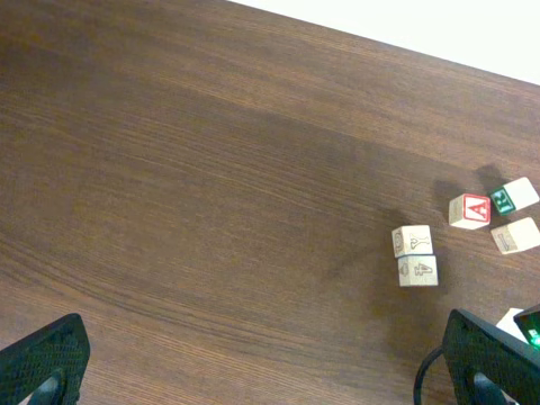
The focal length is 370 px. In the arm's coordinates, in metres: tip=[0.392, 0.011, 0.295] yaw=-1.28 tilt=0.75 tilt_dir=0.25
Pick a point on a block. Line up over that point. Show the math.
Block: at (516, 236)
Spot straight below the gripper: (256, 319)
Gap right in the image ≈ 0.278 m
Gap up in the image ≈ 0.086 m
Image right, in the arm's axes = (cos(yaw), sin(yaw)) = (cos(-1.28), sin(-1.28)) = (0.287, -0.958)
Image up, in the arm's axes = (-sin(yaw), cos(yaw)) = (0.958, 0.287)
Move = gap right · image right + gap up · image up = 0.278 · (0.287, -0.958) + 0.086 · (0.958, 0.287) = (0.162, -0.242) m
Target = tip + move = (0.392, 0.011) + (0.162, -0.242) = (0.554, -0.231) m
Distance to move = √(0.162² + (-0.242)²) = 0.291 m
Lined up before moving (within 0.02 m)? 0.291 ≥ 0.02, so no
